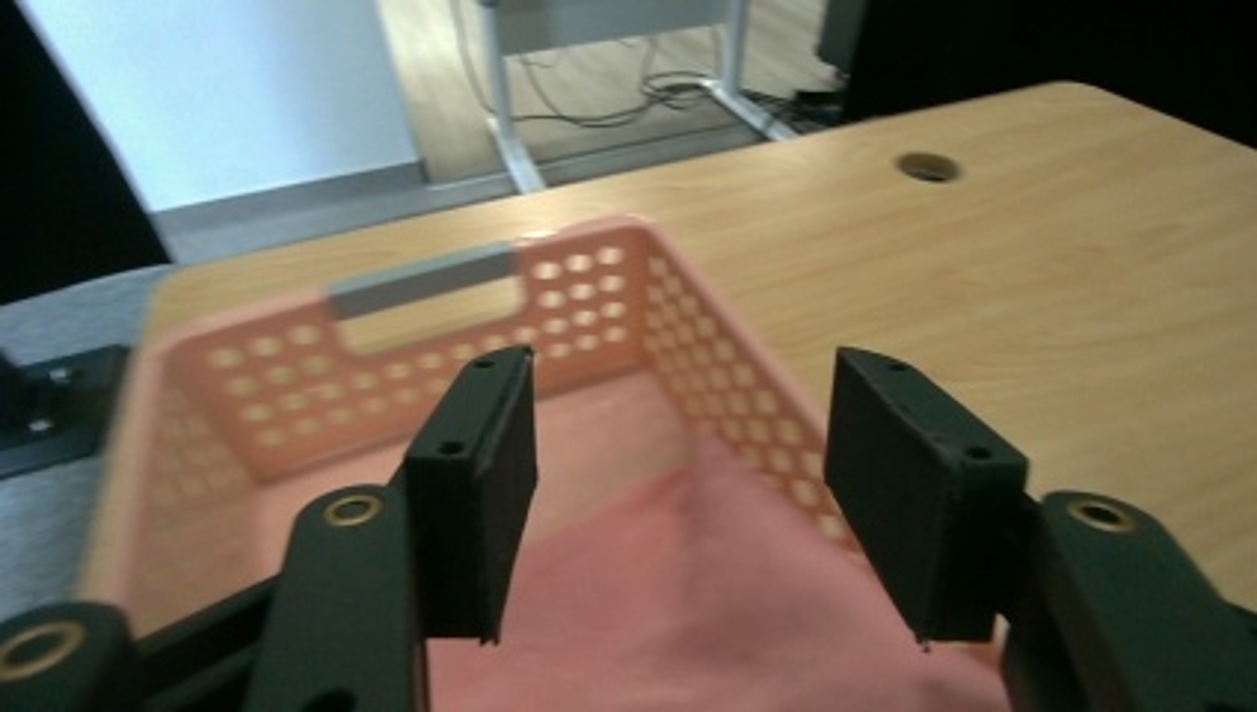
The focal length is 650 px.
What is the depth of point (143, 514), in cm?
19.1
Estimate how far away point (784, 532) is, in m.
0.228
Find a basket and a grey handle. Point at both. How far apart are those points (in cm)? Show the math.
Basket: pixel (274, 416), depth ≈ 27.2 cm
Grey handle: pixel (389, 289), depth ≈ 26.5 cm
Gap in the image plane ≈ 7.5 cm
Depth gap = 27.2 - 26.5 = 0.7 cm
Distance = √(gap in the image plane² + depth gap²) = √(7.5² + 0.7²) = 7.5 cm
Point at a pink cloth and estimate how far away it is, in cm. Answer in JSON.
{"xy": [692, 603], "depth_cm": 23.1}
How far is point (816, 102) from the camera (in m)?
1.990
